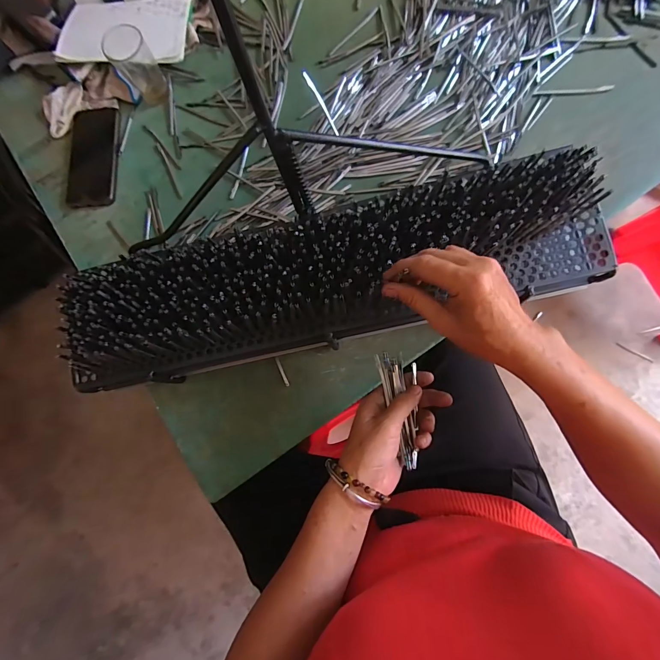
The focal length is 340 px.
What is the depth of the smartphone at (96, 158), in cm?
52.7
